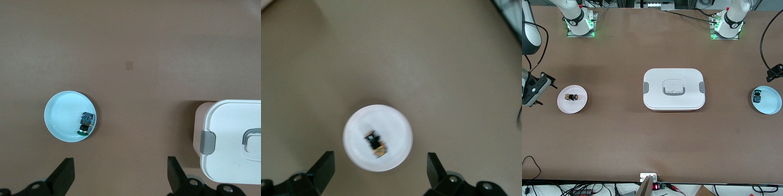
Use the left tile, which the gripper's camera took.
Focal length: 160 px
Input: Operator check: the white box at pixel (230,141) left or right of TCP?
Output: Right.
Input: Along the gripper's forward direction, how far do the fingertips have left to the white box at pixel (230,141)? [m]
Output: 0.259 m.
